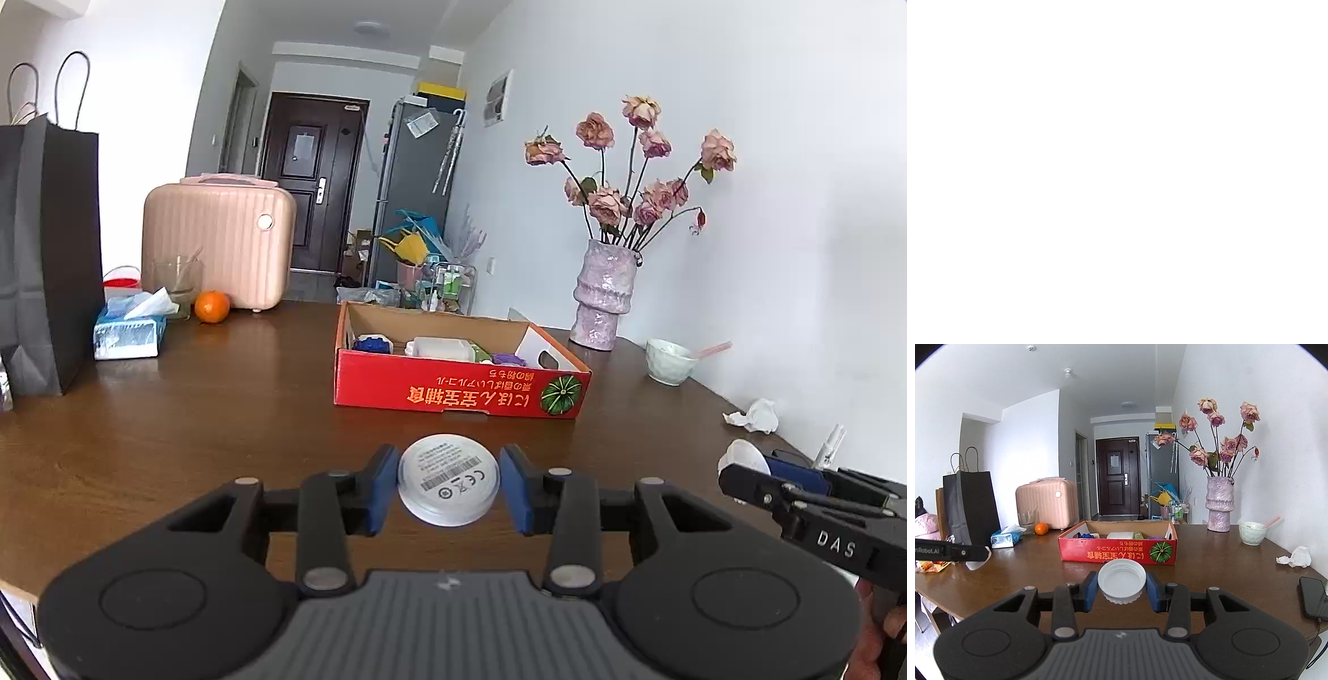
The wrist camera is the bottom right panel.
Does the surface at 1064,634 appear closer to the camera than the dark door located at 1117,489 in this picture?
Yes.

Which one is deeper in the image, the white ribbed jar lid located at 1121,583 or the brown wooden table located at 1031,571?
brown wooden table

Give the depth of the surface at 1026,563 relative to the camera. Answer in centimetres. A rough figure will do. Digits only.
52

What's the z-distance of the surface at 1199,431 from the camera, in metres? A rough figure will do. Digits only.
1.63

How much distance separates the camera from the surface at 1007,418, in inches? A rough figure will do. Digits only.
108

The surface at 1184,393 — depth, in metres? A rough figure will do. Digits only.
1.98

